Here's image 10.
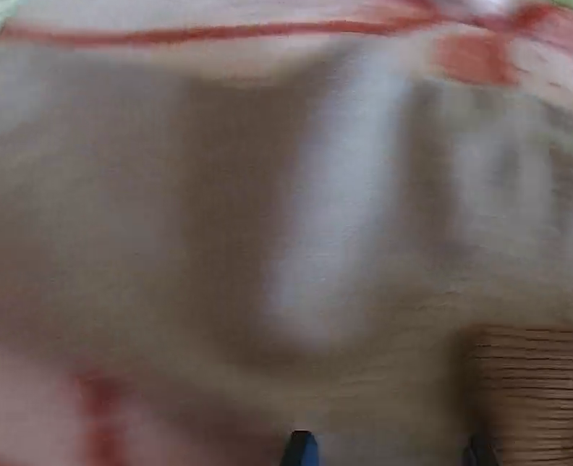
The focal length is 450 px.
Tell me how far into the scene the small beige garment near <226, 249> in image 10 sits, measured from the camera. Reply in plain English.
Measured from the camera, the small beige garment near <226, 249> in image 10 is 0.178 m away.

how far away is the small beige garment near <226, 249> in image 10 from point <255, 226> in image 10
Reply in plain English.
Between point <255, 226> in image 10 and the small beige garment near <226, 249> in image 10, the distance is 0.015 m.

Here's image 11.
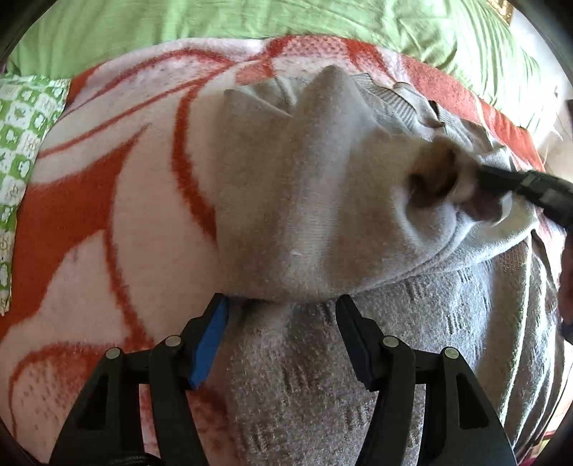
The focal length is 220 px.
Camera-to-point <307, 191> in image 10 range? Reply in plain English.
The distance from the camera to point <307, 191> in image 10 is 0.191 m.

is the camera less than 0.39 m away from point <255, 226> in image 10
Yes

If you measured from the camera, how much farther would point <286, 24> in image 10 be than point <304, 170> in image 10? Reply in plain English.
Behind point <304, 170> in image 10, at a greater camera distance, sits point <286, 24> in image 10, by 0.067 m.

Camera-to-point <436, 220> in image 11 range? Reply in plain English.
Point <436, 220> in image 11 lies at roughly 0.111 m from the camera.

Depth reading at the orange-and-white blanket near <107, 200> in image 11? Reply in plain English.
The z-distance from the camera to the orange-and-white blanket near <107, 200> in image 11 is 0.136 m.

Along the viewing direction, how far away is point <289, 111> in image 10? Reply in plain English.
As far as I can tell, point <289, 111> in image 10 is 0.216 m from the camera.

